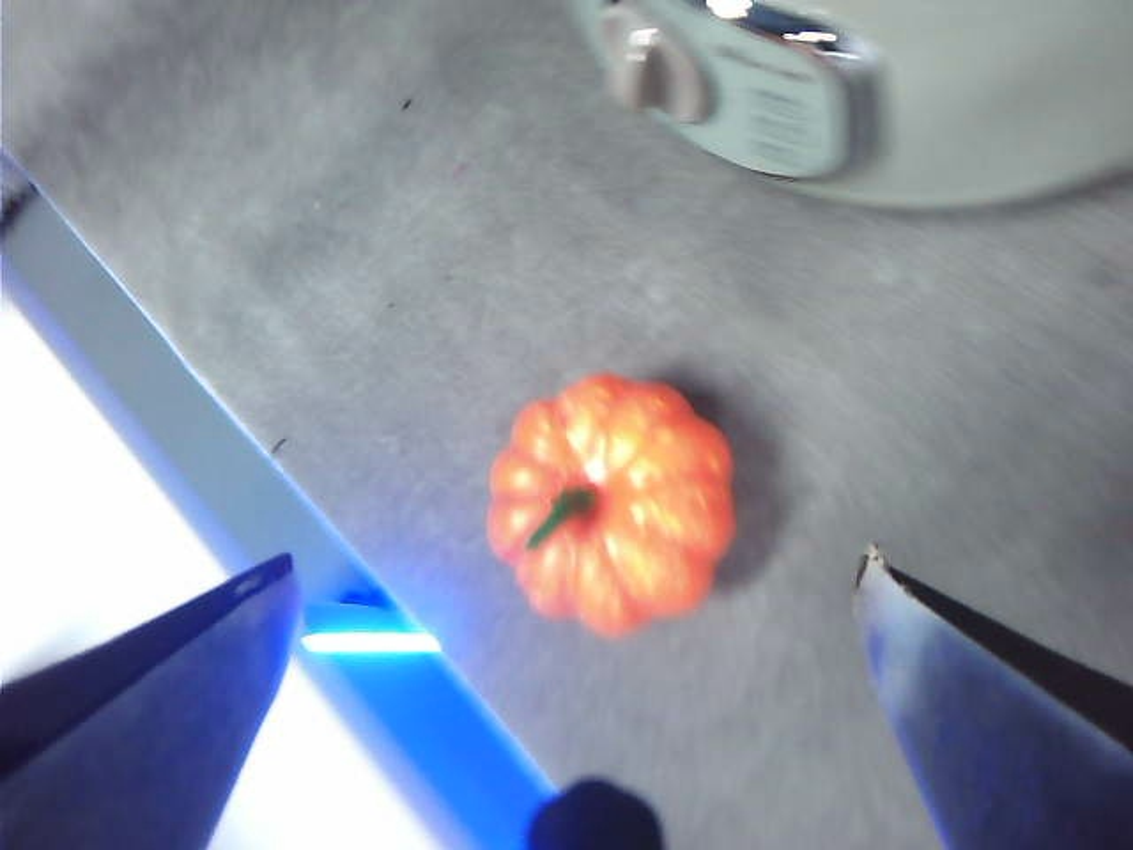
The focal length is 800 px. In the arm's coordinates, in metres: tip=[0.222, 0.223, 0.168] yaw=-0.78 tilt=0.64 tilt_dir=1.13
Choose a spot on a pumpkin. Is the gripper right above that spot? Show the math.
Pumpkin: at (611, 502)
Where the gripper would land: (669, 592)
Offset right in the image ≈ -0.017 m
Offset up in the image ≈ 0.027 m
Image right, in the arm's axes = (cos(yaw), sin(yaw)) = (cos(-0.78), sin(-0.78)) = (0.711, -0.703)
Image up, in the arm's axes = (-sin(yaw), cos(yaw)) = (0.703, 0.711)
Move = offset right · image right + offset up · image up = -0.017 · (0.711, -0.703) + 0.027 · (0.703, 0.711) = (0.007, 0.031) m
Goal = tip + move = (0.222, 0.223) + (0.007, 0.031) = (0.229, 0.254) m
Distance to move = √(0.007² + 0.031²) = 0.032 m
Lined up (within 0.02 m)? 0.032 ≥ 0.02, so no
